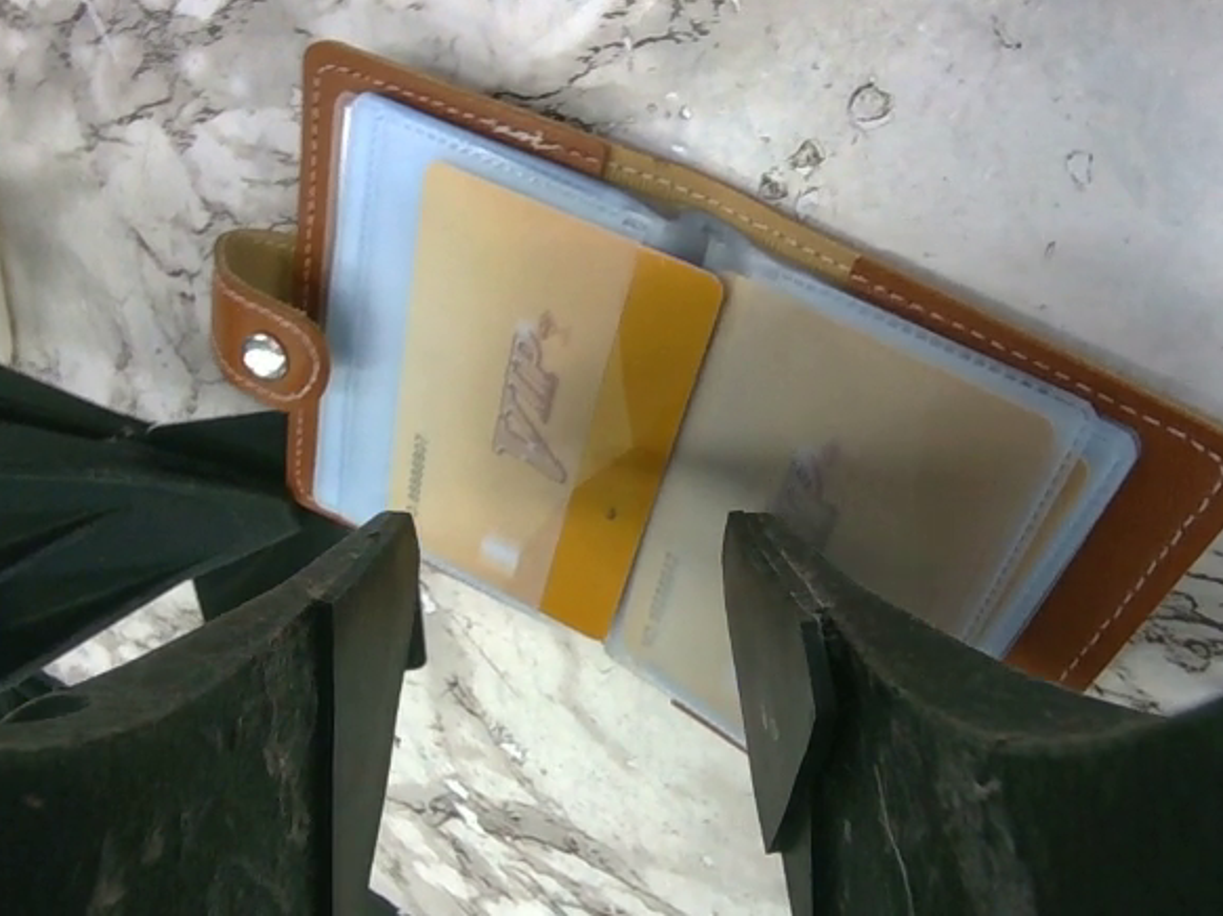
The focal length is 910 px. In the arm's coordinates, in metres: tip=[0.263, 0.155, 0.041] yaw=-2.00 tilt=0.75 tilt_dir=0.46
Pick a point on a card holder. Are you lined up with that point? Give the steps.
Card holder: pixel (1192, 475)
Going straight down, the gripper lands at: (634, 486)
Gap right in the image ≈ 0.080 m
Gap up in the image ≈ 0.024 m
Image right, in the arm's axes = (cos(yaw), sin(yaw)) = (cos(-2.00), sin(-2.00)) = (-0.416, -0.909)
Image up, in the arm's axes = (-sin(yaw), cos(yaw)) = (0.909, -0.416)
Move = gap right · image right + gap up · image up = 0.080 · (-0.416, -0.909) + 0.024 · (0.909, -0.416) = (-0.011, -0.083) m
New position = tip + move = (0.263, 0.155) + (-0.011, -0.083) = (0.252, 0.072) m
Length of the move = √((-0.011)² + (-0.083)²) = 0.084 m
Lined up (within 0.02 m)? 0.084 ≥ 0.02, so no
